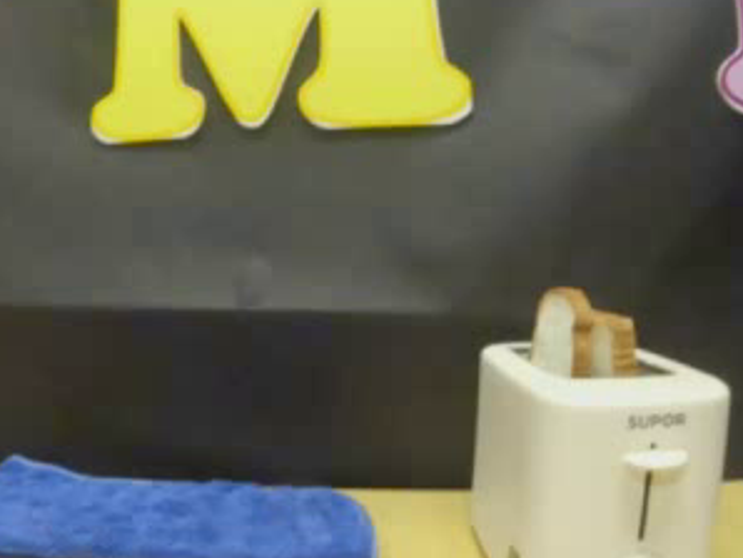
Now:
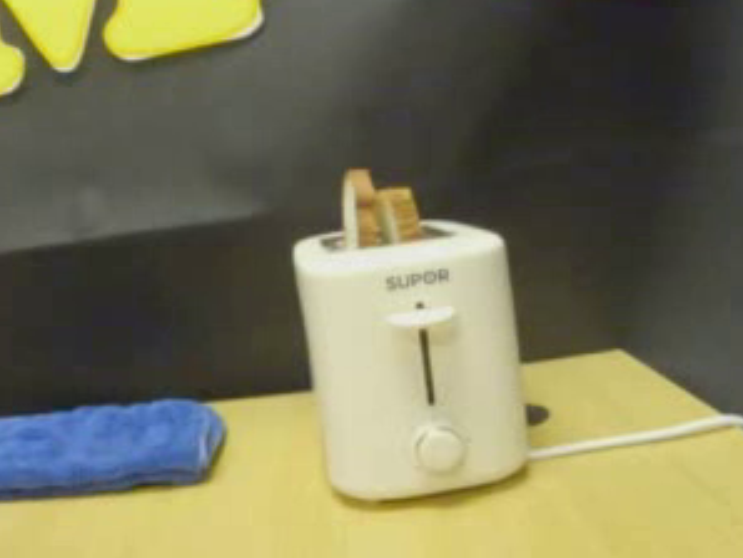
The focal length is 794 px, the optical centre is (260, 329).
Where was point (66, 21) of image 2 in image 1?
[258, 72]
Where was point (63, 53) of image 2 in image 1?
[250, 107]
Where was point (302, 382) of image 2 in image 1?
[454, 483]
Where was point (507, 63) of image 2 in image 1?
[702, 191]
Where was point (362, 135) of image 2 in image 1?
[557, 246]
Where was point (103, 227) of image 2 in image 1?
[268, 296]
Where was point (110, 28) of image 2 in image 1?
[306, 89]
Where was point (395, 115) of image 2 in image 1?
[591, 230]
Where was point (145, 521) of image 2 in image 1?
out of view
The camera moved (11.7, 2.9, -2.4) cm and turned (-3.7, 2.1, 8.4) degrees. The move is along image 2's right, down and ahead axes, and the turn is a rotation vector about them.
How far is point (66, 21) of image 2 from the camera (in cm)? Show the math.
In image 1: (258, 72)
Lens distortion: too large to triangulate
Depth by eye ~ 68.9 cm
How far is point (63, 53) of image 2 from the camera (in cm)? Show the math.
In image 1: (250, 107)
Lens distortion: too large to triangulate
Depth by eye ~ 69.5 cm
